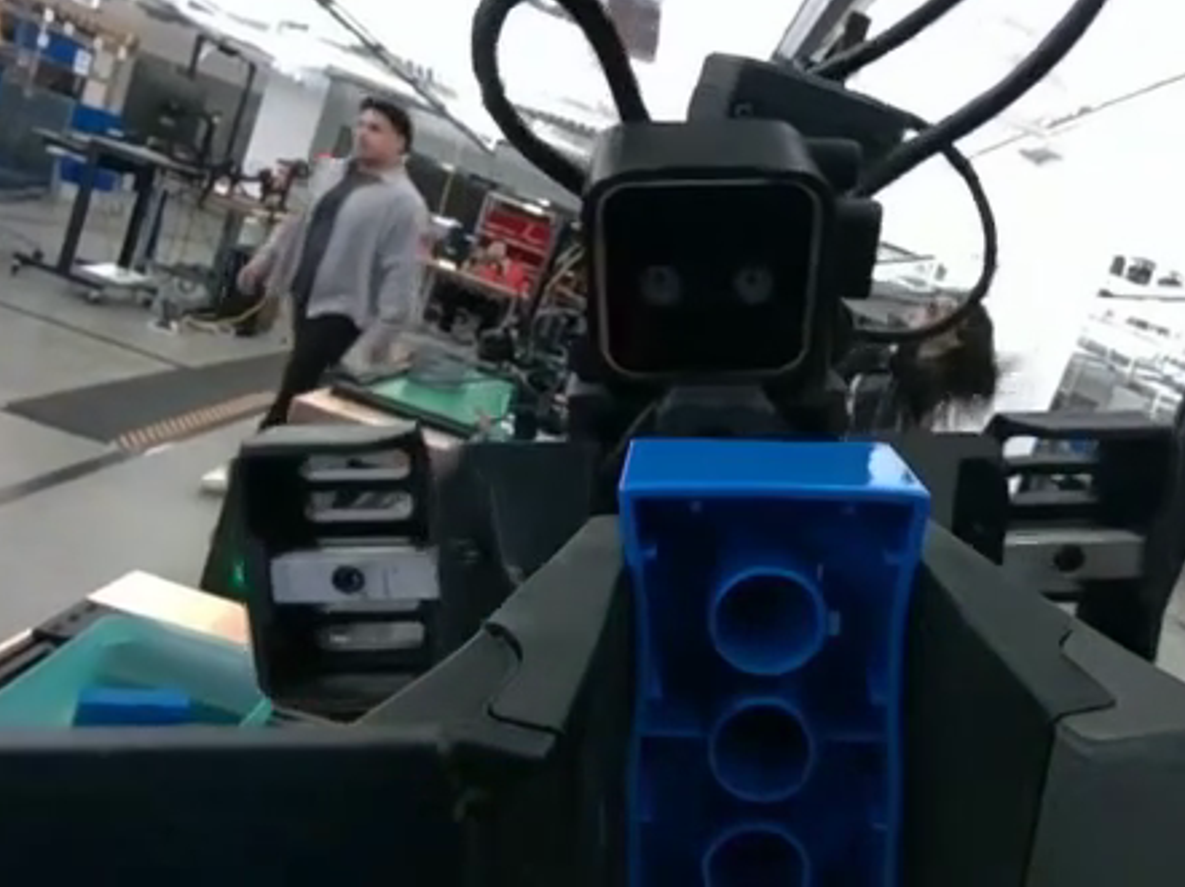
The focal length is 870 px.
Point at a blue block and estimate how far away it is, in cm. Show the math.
Location: (770, 526)
Edges: (639, 663), (902, 663)
Size in the image = 902 - 639 = 263 px
Physical size ≈ 2.7 cm
Distance from the camera = focal length × physical size / size in the image = 870 × 2.7 / 263 = 8.9 cm
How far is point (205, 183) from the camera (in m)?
5.523
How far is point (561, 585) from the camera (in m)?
0.084
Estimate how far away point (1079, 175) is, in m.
4.612
